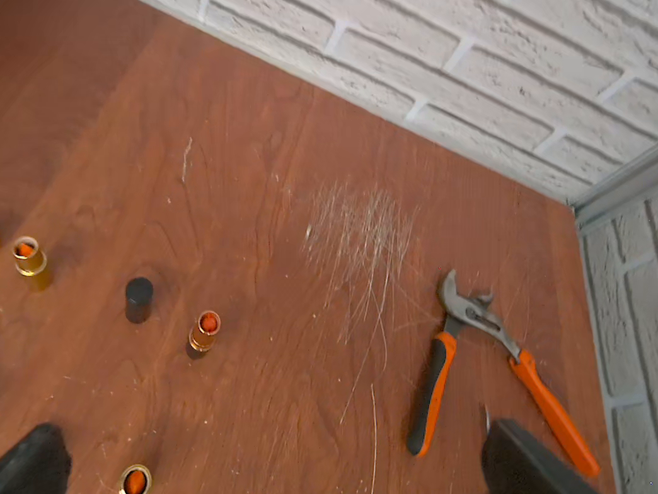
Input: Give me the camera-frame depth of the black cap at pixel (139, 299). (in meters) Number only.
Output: 0.300
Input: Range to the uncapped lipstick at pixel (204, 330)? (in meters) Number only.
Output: 0.300
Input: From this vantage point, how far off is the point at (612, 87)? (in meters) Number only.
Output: 0.513
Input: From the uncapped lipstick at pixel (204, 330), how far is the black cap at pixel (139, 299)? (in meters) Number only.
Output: 0.052
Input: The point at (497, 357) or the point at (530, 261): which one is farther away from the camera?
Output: point at (530, 261)
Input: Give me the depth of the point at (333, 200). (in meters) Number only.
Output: 0.463
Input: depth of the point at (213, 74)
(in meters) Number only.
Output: 0.472
